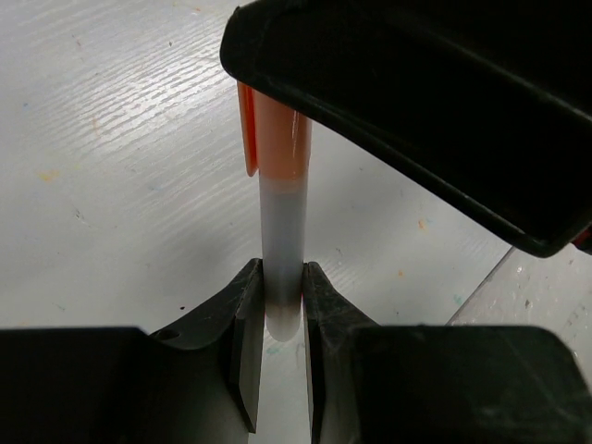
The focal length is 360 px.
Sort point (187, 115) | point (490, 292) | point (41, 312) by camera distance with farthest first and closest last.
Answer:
point (490, 292) > point (187, 115) > point (41, 312)

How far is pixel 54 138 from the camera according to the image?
0.16m

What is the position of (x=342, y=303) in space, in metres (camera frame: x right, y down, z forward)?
(0.012, 0.020, 0.095)

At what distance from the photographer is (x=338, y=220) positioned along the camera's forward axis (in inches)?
8.71

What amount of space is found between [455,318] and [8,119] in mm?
278

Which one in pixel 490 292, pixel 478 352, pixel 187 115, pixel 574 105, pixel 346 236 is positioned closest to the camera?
pixel 478 352

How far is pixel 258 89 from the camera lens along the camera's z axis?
0.08m

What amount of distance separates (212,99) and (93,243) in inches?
3.72

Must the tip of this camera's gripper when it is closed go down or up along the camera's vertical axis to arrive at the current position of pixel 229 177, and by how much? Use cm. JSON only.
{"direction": "up", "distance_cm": 4.3}

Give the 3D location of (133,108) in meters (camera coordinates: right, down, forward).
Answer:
(-0.081, -0.059, 0.177)

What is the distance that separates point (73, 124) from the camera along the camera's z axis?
0.17 m

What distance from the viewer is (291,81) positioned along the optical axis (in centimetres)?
7.7

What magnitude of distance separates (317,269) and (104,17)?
162 millimetres

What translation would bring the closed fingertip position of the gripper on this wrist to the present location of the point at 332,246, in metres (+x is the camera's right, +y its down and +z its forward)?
(0.026, -0.005, 0.069)

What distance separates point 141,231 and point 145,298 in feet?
0.11

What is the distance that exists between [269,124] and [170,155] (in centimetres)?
9.9

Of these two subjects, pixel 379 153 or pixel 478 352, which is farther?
pixel 379 153

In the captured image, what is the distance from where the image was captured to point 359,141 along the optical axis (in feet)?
0.26

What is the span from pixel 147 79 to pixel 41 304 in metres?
0.12

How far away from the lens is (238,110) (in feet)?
0.66

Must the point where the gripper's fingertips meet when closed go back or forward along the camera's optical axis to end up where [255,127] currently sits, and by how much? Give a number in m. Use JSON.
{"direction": "back", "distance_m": 0.042}

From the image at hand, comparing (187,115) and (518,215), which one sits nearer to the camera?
(518,215)

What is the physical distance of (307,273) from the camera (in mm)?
125

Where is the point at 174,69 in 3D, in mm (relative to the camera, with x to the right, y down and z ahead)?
(-65, -82, 187)

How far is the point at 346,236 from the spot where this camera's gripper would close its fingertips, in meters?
0.08

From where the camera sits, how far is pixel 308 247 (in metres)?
0.21

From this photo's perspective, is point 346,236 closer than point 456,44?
No
